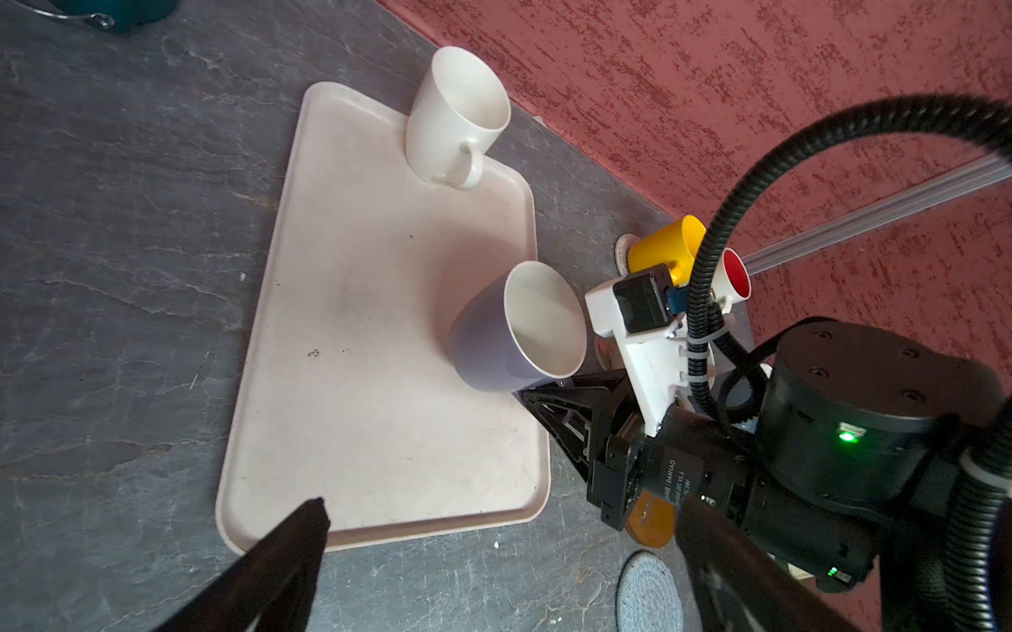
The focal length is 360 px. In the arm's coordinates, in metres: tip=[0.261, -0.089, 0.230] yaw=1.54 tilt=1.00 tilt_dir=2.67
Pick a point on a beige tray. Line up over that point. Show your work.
Beige tray: pixel (360, 424)
Where the gripper would land: (335, 491)
Error right in the image ≈ 0.012 m
Error up in the image ≈ 0.045 m
Image right, in the arm's axes = (cos(yaw), sin(yaw)) = (cos(1.54), sin(1.54)) = (0.031, 1.000)
Image up, in the arm's axes = (-sin(yaw), cos(yaw)) = (-1.000, 0.031)
Move = error right × image right + error up × image up = 0.012 × (0.031, 1.000) + 0.045 × (-1.000, 0.031) = (-0.045, 0.013) m
Target = tip + move = (0.261, -0.089) + (-0.045, 0.013) = (0.216, -0.076) m
Distance to move = √((-0.045)² + 0.013²) = 0.047 m
Lined up before the move (within 0.02 m)? 0.047 ≥ 0.02, so no
